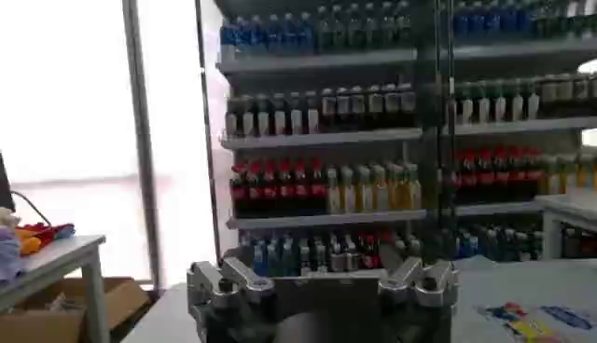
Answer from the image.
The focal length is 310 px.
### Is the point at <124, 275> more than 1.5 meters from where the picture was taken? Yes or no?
Yes

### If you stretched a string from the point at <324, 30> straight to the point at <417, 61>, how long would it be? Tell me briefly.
The distance of the point at <324, 30> from the point at <417, 61> is about 0.44 meters.

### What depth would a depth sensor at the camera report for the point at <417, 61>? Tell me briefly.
The camera sees the point at <417, 61> at a depth of 1.36 meters.

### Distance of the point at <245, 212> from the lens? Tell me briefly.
The point at <245, 212> lies at roughly 1.40 meters from the camera.

